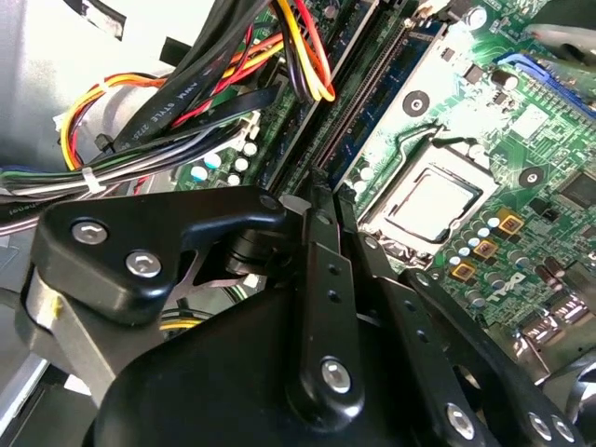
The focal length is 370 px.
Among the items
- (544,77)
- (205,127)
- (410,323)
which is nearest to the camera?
(410,323)

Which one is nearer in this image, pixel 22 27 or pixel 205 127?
pixel 205 127

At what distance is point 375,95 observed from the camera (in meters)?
0.156

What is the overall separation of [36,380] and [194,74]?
0.158 metres

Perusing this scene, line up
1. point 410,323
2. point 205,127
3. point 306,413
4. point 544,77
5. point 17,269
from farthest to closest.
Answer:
1. point 17,269
2. point 544,77
3. point 205,127
4. point 410,323
5. point 306,413

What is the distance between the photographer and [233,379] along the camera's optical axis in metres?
0.062

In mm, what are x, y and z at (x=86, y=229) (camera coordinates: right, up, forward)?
(-41, -2, 71)

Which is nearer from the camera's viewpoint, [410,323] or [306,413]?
[306,413]

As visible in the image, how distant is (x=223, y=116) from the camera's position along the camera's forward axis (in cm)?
11.7

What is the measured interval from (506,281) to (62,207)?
0.233 m

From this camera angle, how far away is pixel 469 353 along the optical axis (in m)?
0.100

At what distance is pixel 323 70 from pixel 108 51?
4.96 inches

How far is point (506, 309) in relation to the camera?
0.776ft

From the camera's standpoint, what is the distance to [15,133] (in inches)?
7.44

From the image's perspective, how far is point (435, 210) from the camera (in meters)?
0.188

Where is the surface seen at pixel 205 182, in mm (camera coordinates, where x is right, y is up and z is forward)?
(-45, 20, 183)

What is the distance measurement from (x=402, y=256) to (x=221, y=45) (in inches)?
6.02

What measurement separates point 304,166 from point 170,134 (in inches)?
2.90

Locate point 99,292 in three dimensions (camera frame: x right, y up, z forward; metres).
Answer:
(-0.035, -0.013, 0.066)

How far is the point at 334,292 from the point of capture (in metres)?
0.086

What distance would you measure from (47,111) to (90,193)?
0.099 metres

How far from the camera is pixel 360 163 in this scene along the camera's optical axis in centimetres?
17.7

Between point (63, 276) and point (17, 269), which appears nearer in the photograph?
point (63, 276)
